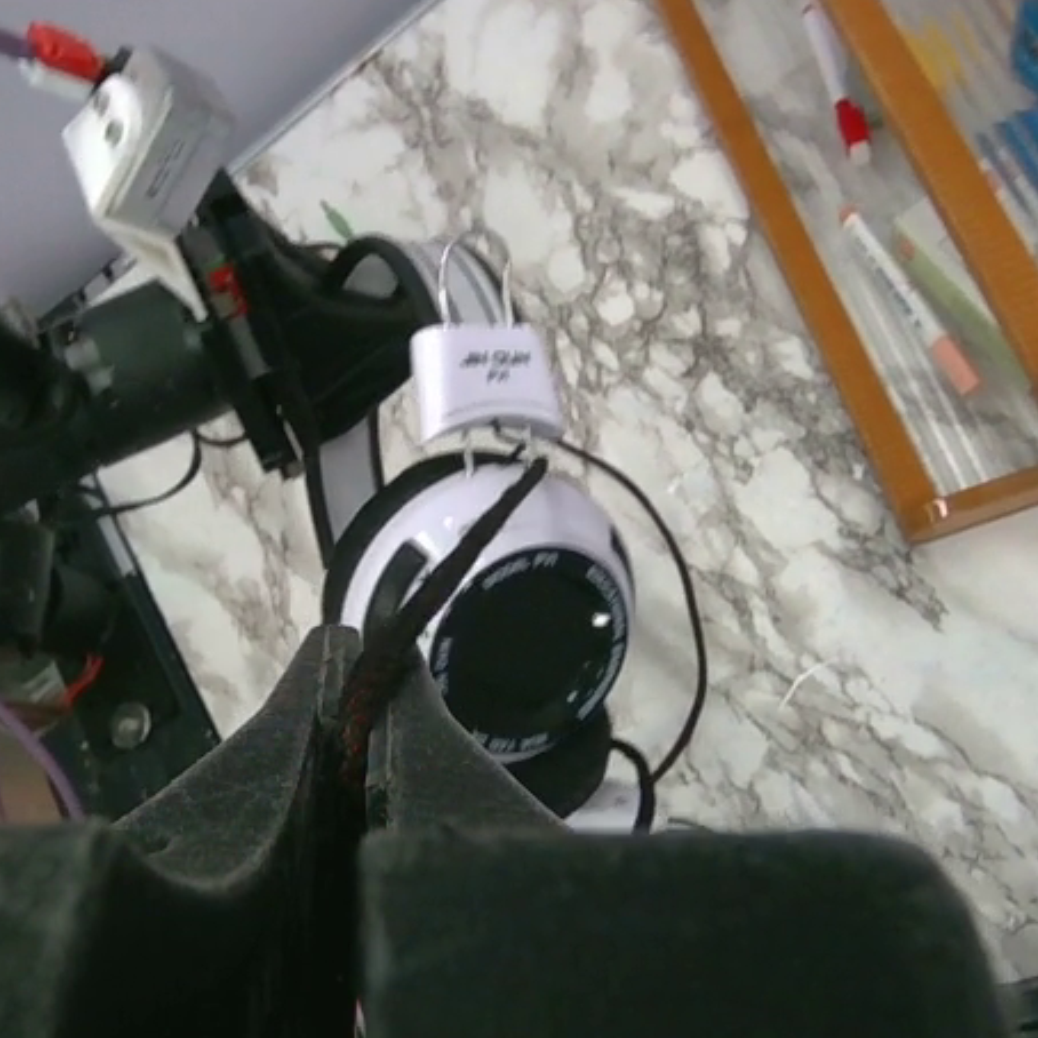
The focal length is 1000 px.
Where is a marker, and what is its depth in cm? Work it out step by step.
Location: (949, 360)
Edge pixels: (841, 214), (973, 390)
Size in pixels = √((973 − 841)² + (390 − 214)²) = 220 px
True size ≈ 12.0 cm
Depth = focal length × true size ÷ size in pixels = 1000 × 12.0 ÷ 220 = 54.5 cm
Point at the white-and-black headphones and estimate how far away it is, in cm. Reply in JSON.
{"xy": [527, 639], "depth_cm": 28.5}
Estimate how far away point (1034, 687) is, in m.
0.471
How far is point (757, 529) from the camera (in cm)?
54.1
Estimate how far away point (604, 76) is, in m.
0.655
